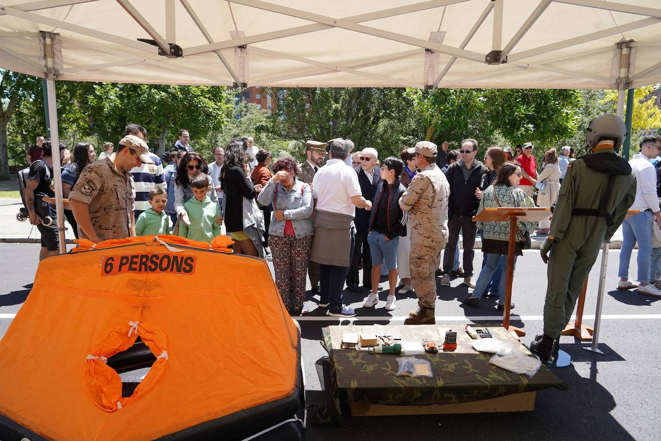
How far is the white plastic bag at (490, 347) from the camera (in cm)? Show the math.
Opposite edges: (471, 342), (513, 349)
Physical size: about 36.1 cm
Apparent size = sqrt((513 - 471)^2 + (349 - 342)^2) = 43 px
Focal length: about 440 px
Depth = focal length * physical size / apparent size = 440 * 36.1 / 43 = 369.4 cm
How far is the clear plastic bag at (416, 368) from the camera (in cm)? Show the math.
Opposite edges: (396, 372), (432, 373)
Physical size: about 27.4 cm
Apparent size = sqrt((432 - 396)^2 + (373 - 372)^2) = 36 px
Depth = focal length * physical size / apparent size = 440 * 27.4 / 36 = 334.9 cm
